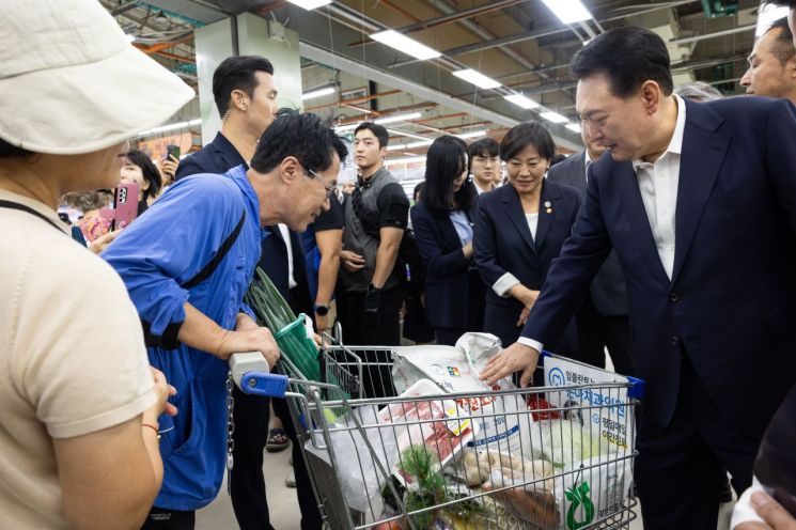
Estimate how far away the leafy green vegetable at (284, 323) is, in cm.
147.7
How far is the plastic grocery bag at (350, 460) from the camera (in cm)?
118.5
